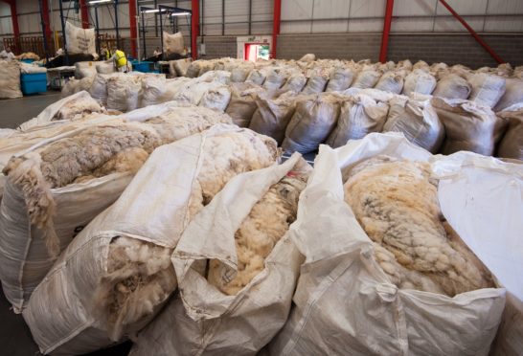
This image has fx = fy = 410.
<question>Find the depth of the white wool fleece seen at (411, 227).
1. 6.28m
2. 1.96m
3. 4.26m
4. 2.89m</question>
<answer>2. 1.96m</answer>
